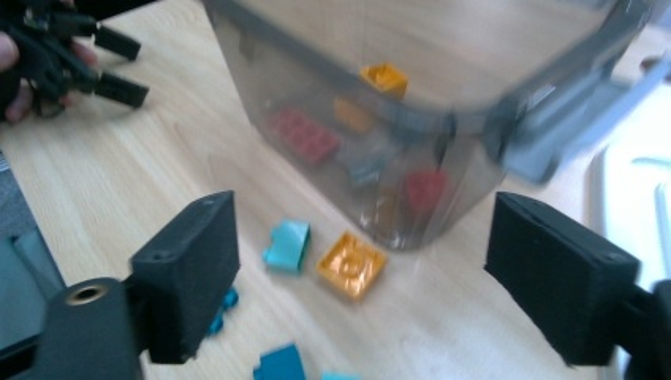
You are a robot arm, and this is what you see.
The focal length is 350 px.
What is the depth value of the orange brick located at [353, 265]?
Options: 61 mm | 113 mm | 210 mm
210 mm
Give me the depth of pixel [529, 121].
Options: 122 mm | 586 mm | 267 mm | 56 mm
122 mm
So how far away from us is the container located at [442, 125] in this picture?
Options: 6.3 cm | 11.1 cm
11.1 cm
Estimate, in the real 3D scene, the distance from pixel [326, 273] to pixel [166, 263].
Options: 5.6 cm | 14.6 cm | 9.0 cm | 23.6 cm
14.6 cm
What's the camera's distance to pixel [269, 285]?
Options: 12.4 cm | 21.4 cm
21.4 cm
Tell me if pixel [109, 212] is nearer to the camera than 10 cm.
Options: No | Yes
No
